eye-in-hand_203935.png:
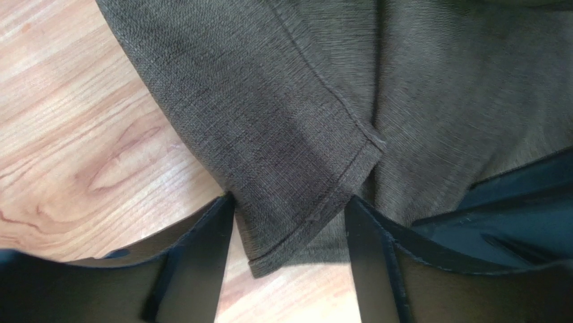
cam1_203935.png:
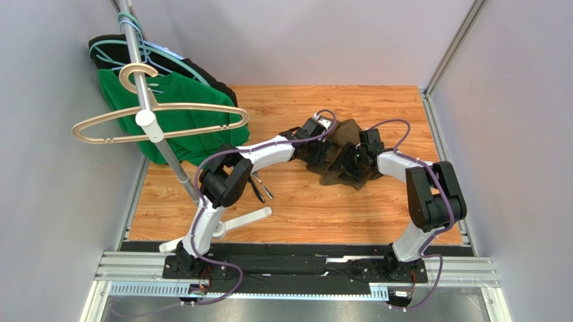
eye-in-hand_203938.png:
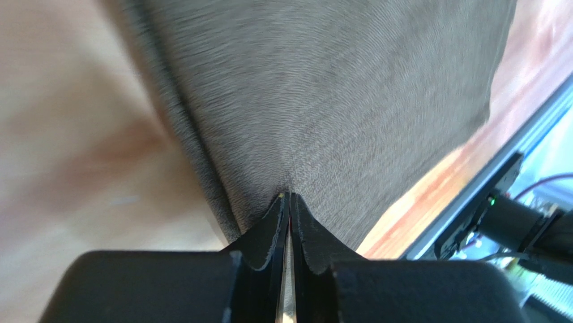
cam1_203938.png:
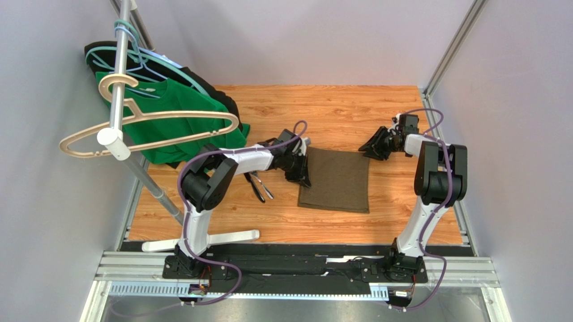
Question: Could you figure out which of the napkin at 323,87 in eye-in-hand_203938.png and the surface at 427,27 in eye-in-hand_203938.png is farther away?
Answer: surface at 427,27 in eye-in-hand_203938.png

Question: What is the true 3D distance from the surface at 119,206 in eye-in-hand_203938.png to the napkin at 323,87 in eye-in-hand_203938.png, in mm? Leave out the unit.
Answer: 99

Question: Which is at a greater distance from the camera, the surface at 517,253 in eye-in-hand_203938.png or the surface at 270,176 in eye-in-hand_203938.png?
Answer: surface at 517,253 in eye-in-hand_203938.png

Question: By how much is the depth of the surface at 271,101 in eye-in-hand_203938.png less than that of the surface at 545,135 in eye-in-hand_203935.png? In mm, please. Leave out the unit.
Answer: 43

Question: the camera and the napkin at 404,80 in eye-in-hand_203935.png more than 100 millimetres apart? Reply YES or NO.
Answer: YES

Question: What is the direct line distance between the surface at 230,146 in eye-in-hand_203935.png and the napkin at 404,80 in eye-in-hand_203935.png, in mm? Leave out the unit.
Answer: 95

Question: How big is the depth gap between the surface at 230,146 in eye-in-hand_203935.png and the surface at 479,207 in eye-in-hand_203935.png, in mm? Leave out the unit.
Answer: 22

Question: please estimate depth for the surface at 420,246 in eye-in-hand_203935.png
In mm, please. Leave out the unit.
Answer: 84

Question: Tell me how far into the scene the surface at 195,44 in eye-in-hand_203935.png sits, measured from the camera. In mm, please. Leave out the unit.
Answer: 129

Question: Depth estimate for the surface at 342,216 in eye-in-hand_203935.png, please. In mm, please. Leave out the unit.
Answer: 160

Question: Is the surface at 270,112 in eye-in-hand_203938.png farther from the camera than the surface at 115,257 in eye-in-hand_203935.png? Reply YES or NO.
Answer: YES

